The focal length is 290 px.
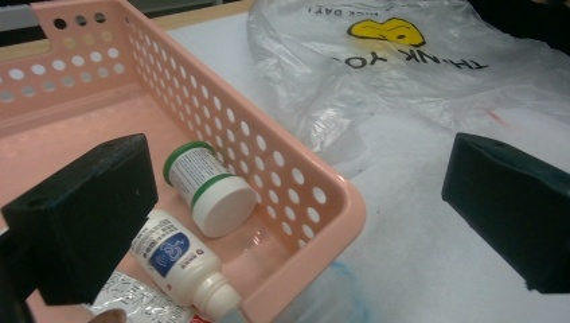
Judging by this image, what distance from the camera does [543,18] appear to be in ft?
1.400

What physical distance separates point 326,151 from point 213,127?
105 millimetres

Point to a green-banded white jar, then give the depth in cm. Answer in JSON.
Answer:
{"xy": [211, 187], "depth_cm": 17.1}

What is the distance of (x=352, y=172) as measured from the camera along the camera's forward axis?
0.244 meters

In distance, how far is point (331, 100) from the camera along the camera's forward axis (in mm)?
310

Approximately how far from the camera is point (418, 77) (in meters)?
0.358

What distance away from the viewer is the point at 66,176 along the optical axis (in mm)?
62

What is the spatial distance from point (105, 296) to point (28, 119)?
0.198 m

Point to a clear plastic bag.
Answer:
(403, 86)

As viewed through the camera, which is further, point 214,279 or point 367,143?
point 367,143

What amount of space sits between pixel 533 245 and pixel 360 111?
0.827ft

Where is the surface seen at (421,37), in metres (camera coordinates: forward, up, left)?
(0.439, 0.189, -0.206)

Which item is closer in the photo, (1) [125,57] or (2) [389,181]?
(2) [389,181]

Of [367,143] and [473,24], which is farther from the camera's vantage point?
[473,24]

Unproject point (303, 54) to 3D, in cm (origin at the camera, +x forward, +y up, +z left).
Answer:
(37.1, 13.7, -2.2)

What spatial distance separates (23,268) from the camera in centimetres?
5.2

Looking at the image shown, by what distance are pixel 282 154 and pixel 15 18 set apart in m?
0.244

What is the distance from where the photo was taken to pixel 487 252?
20.2cm

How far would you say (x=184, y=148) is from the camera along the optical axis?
193 millimetres

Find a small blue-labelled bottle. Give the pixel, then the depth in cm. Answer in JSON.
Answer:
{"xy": [178, 259], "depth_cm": 14.9}

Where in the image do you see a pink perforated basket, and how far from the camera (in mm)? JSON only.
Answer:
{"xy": [336, 195], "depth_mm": 128}
